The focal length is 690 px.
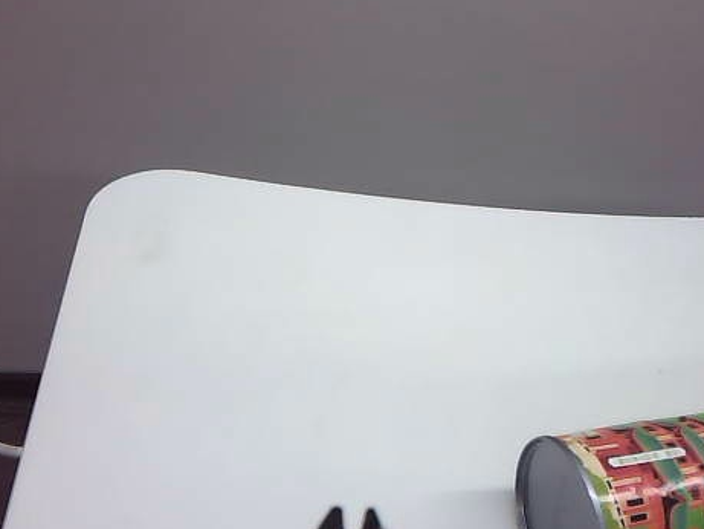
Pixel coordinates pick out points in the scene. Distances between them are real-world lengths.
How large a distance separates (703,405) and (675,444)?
12.6 cm

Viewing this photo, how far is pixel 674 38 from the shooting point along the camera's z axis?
795mm

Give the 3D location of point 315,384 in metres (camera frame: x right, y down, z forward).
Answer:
(-0.018, 0.061, 0.355)

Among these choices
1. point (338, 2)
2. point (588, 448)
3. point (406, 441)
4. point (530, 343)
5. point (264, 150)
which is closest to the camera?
point (588, 448)

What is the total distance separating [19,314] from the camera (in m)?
1.05

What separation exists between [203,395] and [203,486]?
49 millimetres

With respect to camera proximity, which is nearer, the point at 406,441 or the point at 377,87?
the point at 406,441

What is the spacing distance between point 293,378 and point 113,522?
10.3cm

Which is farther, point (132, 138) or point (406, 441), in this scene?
point (132, 138)

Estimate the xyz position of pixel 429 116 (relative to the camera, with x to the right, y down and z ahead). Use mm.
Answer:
(98, -185, 863)

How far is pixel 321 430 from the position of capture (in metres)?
0.34

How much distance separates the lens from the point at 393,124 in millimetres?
868

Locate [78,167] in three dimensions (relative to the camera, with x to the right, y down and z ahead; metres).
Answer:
(-0.333, -0.119, 0.888)

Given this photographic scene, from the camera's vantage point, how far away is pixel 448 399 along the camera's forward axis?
0.36 m

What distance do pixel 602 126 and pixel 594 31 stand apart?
0.14 m

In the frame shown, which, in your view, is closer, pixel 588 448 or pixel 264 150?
pixel 588 448

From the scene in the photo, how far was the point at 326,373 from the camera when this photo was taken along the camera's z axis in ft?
1.19

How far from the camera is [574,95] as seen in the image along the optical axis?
2.776 feet

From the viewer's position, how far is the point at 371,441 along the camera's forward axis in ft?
1.09

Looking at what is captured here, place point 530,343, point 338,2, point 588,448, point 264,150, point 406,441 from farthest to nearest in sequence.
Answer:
1. point 264,150
2. point 338,2
3. point 530,343
4. point 406,441
5. point 588,448

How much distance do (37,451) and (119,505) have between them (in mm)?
45

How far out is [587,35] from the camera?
0.79 metres

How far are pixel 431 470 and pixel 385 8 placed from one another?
0.58 metres
